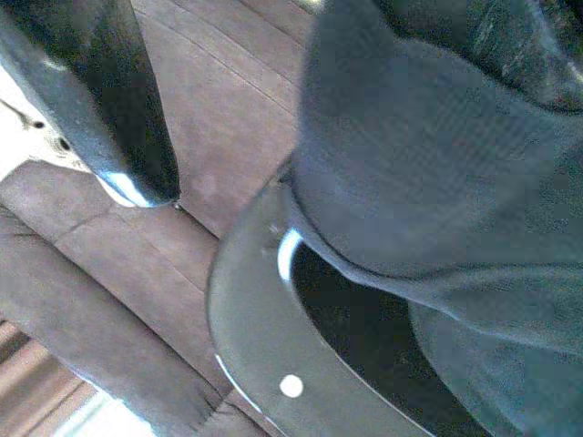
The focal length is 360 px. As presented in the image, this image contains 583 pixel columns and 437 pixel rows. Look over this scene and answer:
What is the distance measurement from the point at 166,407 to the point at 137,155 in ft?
3.298

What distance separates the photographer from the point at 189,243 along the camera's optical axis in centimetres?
92.2

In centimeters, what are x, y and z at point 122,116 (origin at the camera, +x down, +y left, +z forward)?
(-1.9, 3.1, 6.7)

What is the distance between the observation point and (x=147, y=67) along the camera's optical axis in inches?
2.94

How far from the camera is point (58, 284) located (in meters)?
0.906

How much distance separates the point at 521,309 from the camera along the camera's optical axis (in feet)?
0.292

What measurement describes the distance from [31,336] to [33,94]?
108.2 cm

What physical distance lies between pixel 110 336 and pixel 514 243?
3.336 feet

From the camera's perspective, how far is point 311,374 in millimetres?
371

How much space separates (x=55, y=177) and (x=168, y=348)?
0.504 metres

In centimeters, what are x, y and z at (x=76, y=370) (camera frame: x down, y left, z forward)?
(37.9, 54.2, 91.7)

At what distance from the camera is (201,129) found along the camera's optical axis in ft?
2.141

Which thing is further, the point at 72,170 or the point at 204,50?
the point at 72,170

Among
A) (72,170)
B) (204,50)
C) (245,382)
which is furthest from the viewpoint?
(72,170)

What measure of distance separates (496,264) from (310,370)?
0.322m

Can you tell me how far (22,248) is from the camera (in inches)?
34.91

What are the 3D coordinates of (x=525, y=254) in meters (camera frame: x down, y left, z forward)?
(0.007, -0.051, 0.079)

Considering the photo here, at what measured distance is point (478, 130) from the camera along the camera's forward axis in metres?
0.063

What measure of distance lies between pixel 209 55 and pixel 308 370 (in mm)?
498

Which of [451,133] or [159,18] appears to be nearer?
[451,133]

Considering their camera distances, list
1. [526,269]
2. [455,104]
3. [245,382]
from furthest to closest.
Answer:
[245,382]
[526,269]
[455,104]

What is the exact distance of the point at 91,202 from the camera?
2.987 feet

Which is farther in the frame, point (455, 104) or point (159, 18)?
point (159, 18)
